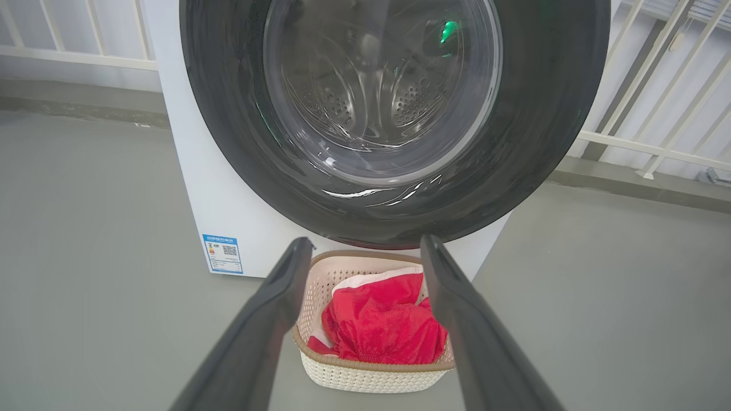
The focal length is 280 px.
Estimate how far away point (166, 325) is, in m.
0.504
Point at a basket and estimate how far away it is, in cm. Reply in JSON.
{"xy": [341, 374], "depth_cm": 44.9}
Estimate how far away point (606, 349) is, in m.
0.670
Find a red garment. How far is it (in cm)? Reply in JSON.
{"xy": [384, 330], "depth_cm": 45.6}
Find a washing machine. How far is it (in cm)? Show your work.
Position in the image: (458, 103)
Endpoints: (174, 139), (573, 139)
Size in the image = 573 − 174 = 399 px
Physical size ≈ 60.0 cm
Distance from the camera = focal length × physical size / size in the image = 280 × 60.0 / 399 = 42.1 cm
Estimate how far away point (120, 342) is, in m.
0.462
